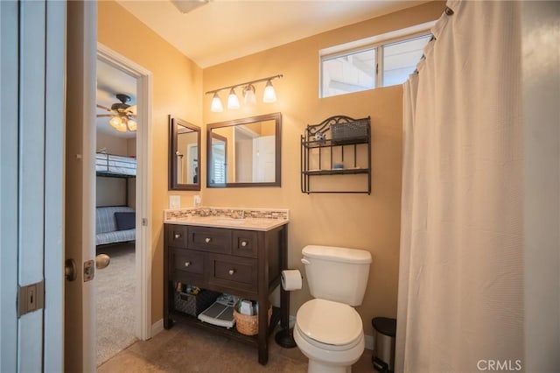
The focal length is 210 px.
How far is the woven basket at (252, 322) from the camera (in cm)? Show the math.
Endpoints: (232, 313), (272, 313)
Physical span ≈ 30.1 cm
Span in pixels = 272 − 232 = 40 px
Distance = focal length × physical span ÷ span in pixels = 210 × 30.1 ÷ 40 = 158.0 cm
